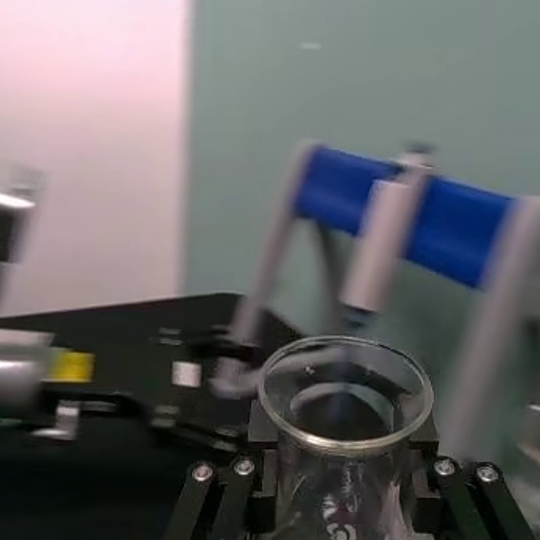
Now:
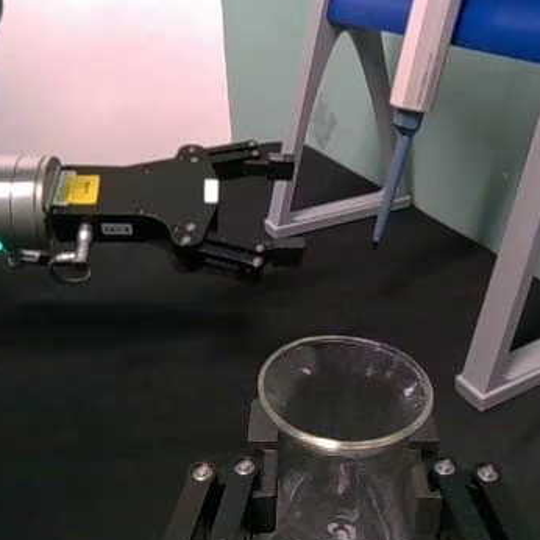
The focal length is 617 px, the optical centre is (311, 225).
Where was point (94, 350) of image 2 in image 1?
[49, 516]
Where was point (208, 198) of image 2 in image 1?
[183, 381]
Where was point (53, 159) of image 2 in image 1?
[49, 338]
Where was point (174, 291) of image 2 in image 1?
[128, 453]
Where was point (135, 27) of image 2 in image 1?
[100, 174]
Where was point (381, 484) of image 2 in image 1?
moved
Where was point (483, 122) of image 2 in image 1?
[420, 308]
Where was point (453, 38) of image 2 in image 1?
[400, 253]
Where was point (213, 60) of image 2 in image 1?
[170, 209]
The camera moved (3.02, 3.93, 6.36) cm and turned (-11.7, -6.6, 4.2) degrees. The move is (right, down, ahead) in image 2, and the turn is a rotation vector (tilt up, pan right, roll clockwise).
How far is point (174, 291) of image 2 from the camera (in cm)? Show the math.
In image 1: (128, 453)
Lens distortion: small
Corrected for the turn = (128, 453) rotated by (11.7, 6.6, -4.2) degrees = (222, 323)
Shift in x = 222 - 174 = 48 px
Pixels from centre = 222 - 311 = -89 px
Depth = (focal length × move right - pixels from centre × move ahead) / shift = (617 × 3.02 - (-89) × 6.36) / 48 = (1863.34 - (-566.04)) / 48 = 2429.38 / 48 = 50.6 cm
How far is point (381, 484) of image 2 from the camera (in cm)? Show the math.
In image 1: it moved, so can't triangulate
Depth ≈ 14.9 cm
